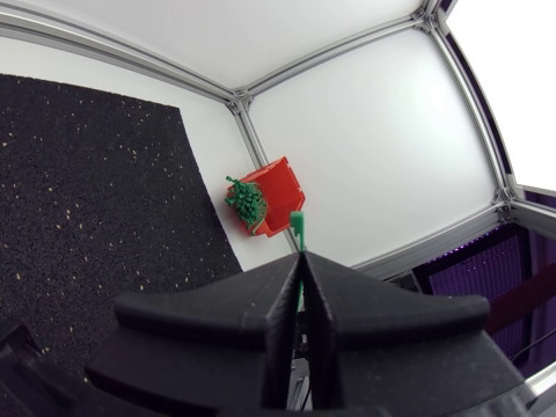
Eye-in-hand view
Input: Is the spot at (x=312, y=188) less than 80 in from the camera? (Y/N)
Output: Y.
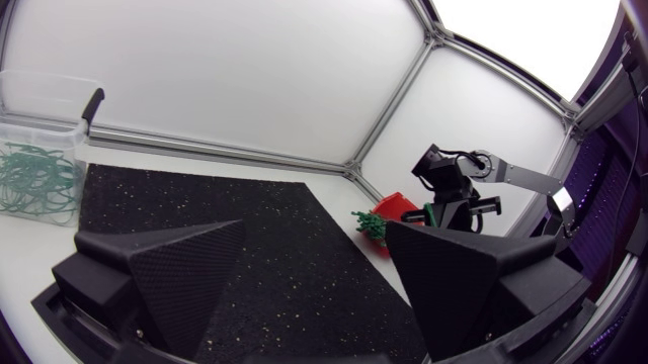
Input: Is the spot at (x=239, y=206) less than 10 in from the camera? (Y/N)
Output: N.
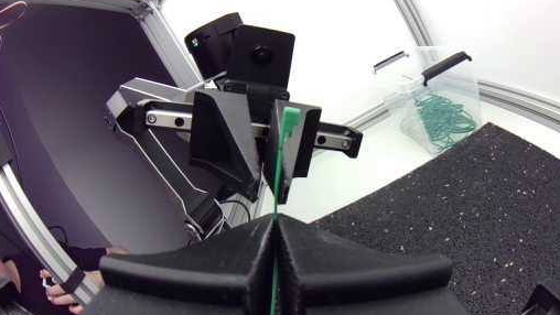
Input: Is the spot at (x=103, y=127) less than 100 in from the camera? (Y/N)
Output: Y.
